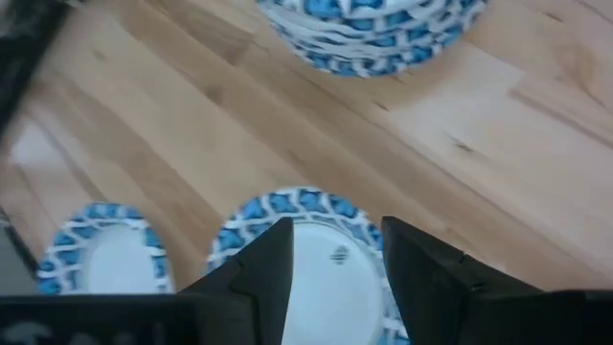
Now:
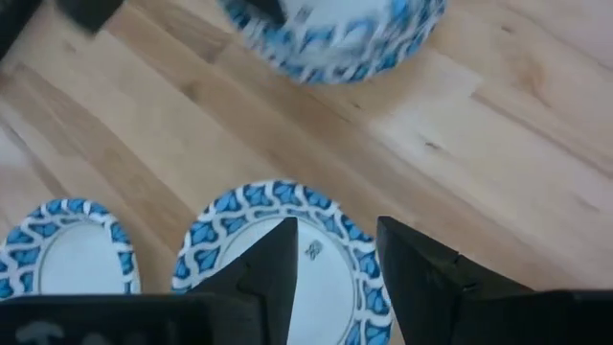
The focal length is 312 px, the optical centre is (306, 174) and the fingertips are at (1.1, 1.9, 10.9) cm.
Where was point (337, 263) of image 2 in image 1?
[364, 269]
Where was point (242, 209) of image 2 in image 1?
[268, 216]
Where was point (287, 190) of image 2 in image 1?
[313, 198]
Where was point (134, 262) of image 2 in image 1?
[167, 265]
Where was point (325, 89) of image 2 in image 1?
[349, 90]
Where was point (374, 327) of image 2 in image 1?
[401, 338]
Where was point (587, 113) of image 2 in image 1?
out of view
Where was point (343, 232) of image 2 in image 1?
[370, 240]
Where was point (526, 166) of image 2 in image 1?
[568, 169]
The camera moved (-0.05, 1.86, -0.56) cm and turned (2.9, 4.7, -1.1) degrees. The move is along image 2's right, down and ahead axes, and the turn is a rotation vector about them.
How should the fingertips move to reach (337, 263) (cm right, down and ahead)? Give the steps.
Same point in image 1: (364, 269)
Lens distortion: small
Corrected for the turn = (364, 269) rotated by (-2.9, -4.7, 1.1) degrees = (337, 286)
Shift in y = 286 − 263 = 23 px
Pixels from centre = 286 − 174 = 112 px
Depth = (focal length × move down − pixels from centre × move ahead) / shift = (312 × 1.86 − 112 × (-0.56)) / 23 = (580.32 − (-62.72)) / 23 = 643.04 / 23 = 28.0 cm
Right of the camera = (x − centre x) × depth / focal length = (337 − 306) × 28.0 / 312 = 2.8 cm
Down from the camera = (y − centre y) × depth / focal length = (263 − 174) × 28.0 / 312 = 8.0 cm
Offset = (right, down, depth) − fingertips = (2.8, 8.0, 28.0) − (1.1, 1.9, 10.9) = (1.7, 6.1, 17.1) cm
Between the fingers? no
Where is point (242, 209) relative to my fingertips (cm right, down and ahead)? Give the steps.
Same point in image 1: (268, 216)
Lens distortion: small
Corrected for the turn = (268, 216) rotated by (-2.9, -4.7, 1.1) degrees = (240, 232)
Shift in y = 232 − 209 = 23 px
Pixels from centre = 232 − 174 = 58 px
Depth = (focal length × move down − pixels from centre × move ahead) / shift = (312 × 1.86 − 58 × (-0.56)) / 23 = (580.32 − (-32.48)) / 23 = 612.8 / 23 = 26.6 cm
Right of the camera = (x − centre x) × depth / focal length = (242 − 306) × 26.6 / 312 = -5.5 cm
Down from the camera = (y − centre y) × depth / focal length = (209 − 174) × 26.6 / 312 = 3.0 cm
Offset = (right, down, depth) − fingertips = (-5.5, 3.0, 26.6) − (1.1, 1.9, 10.9) = (-6.6, 1.1, 15.7) cm
Between the fingers? no
